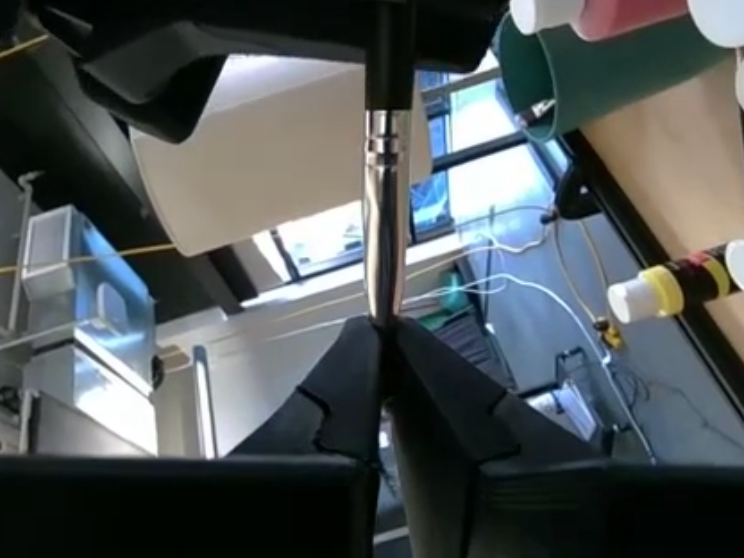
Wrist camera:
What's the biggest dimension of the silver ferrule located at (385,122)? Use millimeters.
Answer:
close to 36 mm
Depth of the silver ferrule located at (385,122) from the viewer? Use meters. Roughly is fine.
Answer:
Looks like 0.09 m.
